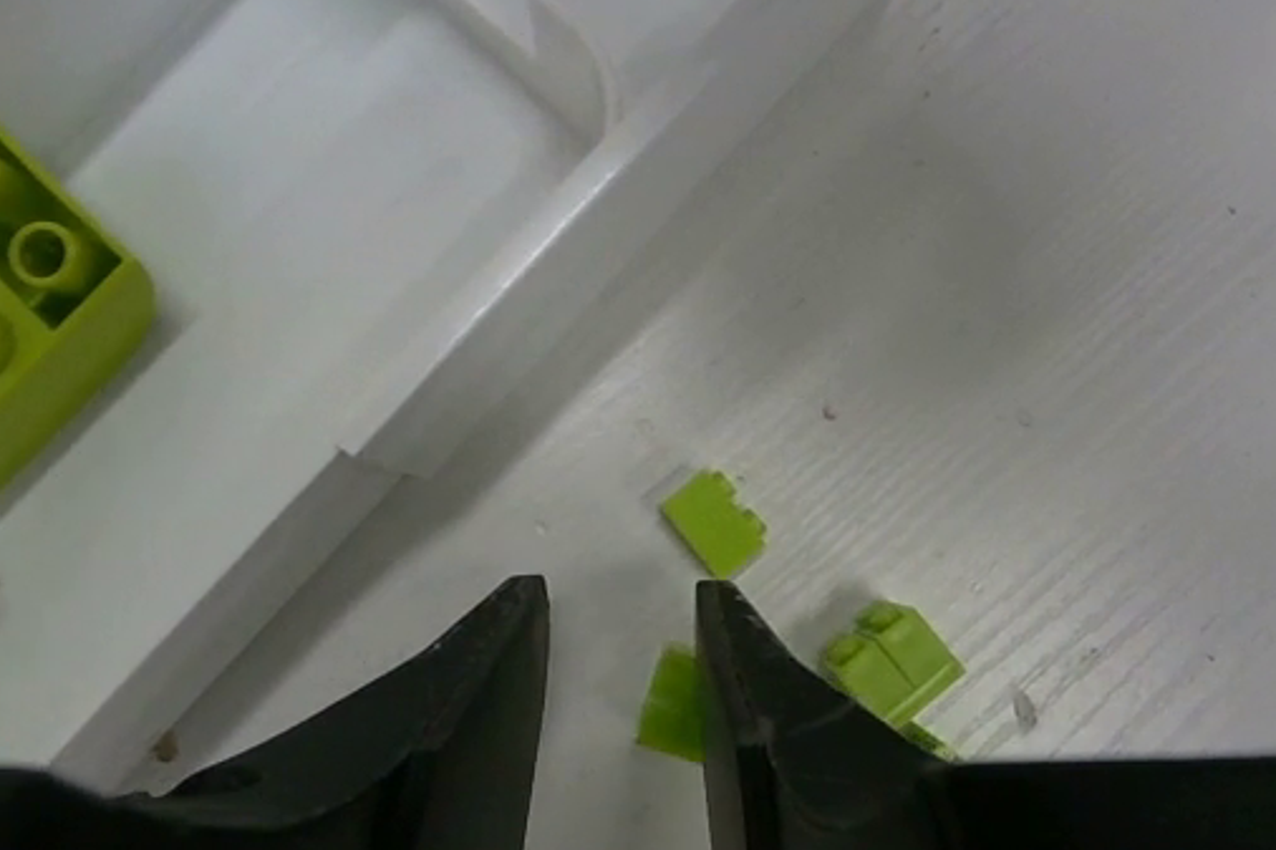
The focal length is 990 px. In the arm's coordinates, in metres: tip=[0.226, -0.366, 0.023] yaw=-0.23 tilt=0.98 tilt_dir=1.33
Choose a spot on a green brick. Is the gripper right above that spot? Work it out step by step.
Green brick: at (725, 535)
Going straight down, the gripper lands at: (636, 598)
Error right in the image ≈ 0.014 m
Error up in the image ≈ 0.009 m
Image right, in the arm's axes = (cos(yaw), sin(yaw)) = (cos(-0.23), sin(-0.23)) = (0.974, -0.228)
Image up, in the arm's axes = (-sin(yaw), cos(yaw)) = (0.228, 0.974)
Move = error right * image right + error up * image up = 0.014 * (0.974, -0.228) + 0.009 * (0.228, 0.974) = (0.016, 0.006) m
Goal = tip + move = (0.226, -0.366) + (0.016, 0.006) = (0.242, -0.360) m
Length of the move = sqrt(0.016^2 + 0.006^2) = 0.017 m
Lined up (within 0.02 m)? 0.017 < 0.02, so yes
